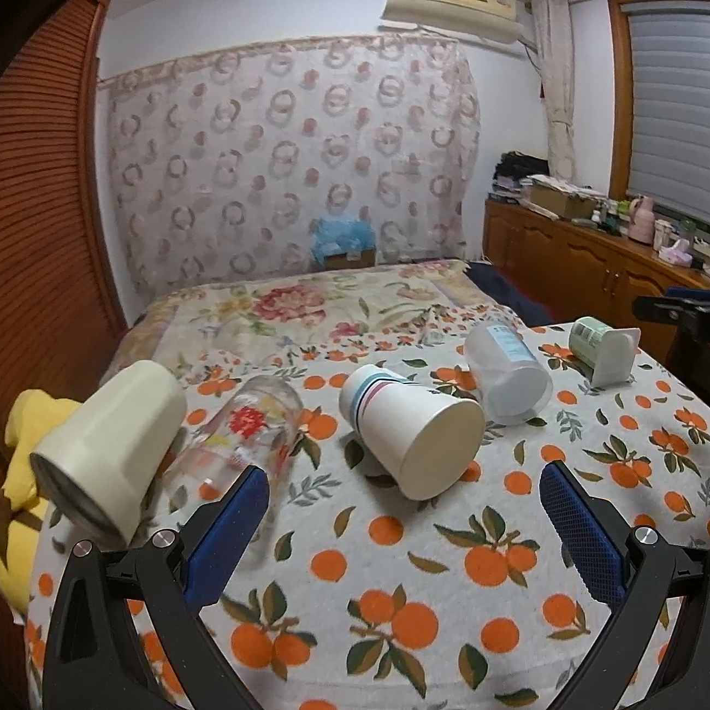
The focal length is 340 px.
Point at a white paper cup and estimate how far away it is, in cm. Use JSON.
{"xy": [426, 435], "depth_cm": 17.7}
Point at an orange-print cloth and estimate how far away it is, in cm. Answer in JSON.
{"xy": [365, 597], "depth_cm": 15.3}
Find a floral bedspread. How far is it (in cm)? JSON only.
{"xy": [259, 321], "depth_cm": 99.7}
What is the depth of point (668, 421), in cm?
26.2
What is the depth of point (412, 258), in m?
2.11
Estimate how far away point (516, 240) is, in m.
1.89
